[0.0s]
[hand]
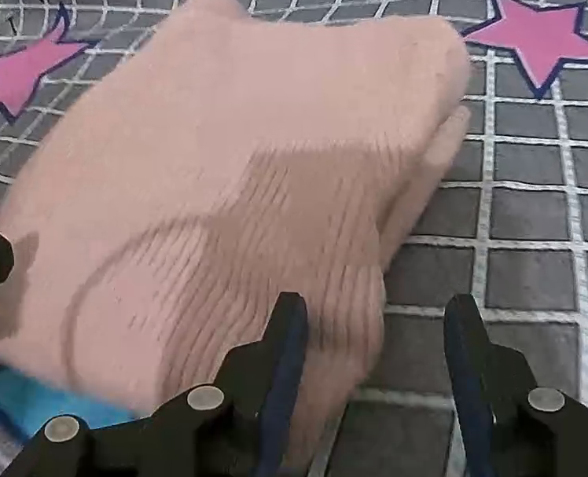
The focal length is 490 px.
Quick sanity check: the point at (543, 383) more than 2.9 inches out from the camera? Yes.
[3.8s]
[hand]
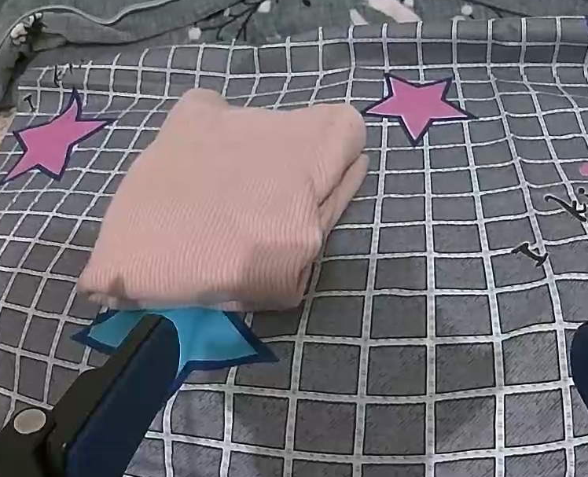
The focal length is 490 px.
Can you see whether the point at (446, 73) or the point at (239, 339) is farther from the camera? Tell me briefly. The farther one is the point at (446, 73).
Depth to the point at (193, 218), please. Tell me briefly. 13.6 inches, roughly.
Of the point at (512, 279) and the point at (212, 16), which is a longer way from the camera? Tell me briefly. The point at (212, 16), I'd say.
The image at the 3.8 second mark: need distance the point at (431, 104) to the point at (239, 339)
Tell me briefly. That's roughly 13.2 inches.
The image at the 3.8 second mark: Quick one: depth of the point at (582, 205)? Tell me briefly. 13.7 inches.
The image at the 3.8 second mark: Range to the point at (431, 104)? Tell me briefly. Depth: 19.8 inches.
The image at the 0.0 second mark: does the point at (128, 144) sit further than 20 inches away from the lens No.
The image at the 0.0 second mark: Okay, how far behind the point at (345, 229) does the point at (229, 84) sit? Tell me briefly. Estimated 3.2 inches.
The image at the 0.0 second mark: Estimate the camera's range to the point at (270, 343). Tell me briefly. Approximately 3.9 inches.
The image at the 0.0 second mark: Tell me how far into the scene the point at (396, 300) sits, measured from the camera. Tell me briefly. I'd estimate 7.4 inches.
